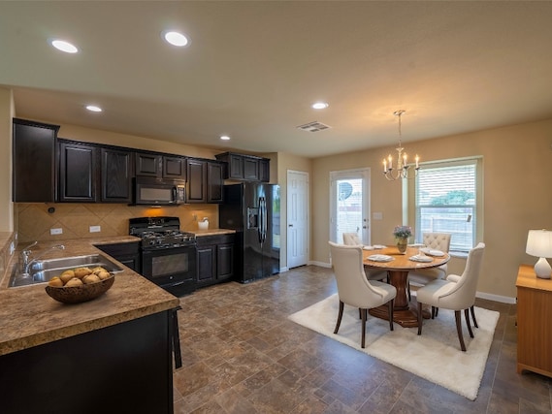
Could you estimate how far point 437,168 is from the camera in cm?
444

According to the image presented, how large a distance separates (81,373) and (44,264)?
5.80ft

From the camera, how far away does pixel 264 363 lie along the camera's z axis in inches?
93.3

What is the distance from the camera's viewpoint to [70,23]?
164cm

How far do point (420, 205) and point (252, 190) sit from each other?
2989 millimetres

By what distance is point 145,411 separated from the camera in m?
1.25

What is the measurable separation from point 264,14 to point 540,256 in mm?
3206

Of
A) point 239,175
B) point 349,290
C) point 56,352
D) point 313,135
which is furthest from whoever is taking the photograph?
point 239,175

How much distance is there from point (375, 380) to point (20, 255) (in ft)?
10.9

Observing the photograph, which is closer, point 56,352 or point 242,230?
point 56,352

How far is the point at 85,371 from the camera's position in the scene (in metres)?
1.13

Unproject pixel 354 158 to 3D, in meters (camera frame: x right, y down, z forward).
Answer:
(1.61, -0.99, 5.44)

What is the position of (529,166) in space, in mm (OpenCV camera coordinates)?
(3370, -541, 3528)

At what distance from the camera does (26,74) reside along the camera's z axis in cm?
226

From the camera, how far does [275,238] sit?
532 cm

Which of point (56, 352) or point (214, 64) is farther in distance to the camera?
point (214, 64)

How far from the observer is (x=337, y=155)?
226 inches

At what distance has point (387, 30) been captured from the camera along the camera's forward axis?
5.53ft

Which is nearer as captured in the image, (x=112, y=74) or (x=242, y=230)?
(x=112, y=74)

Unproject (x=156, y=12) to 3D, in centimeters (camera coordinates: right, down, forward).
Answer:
(-69, -113, 155)

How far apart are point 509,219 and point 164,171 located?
5148 millimetres

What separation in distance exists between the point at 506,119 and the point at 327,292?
11.1ft

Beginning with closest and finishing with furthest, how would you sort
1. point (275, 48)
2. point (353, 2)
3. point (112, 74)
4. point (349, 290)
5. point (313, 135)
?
point (353, 2) → point (275, 48) → point (112, 74) → point (349, 290) → point (313, 135)
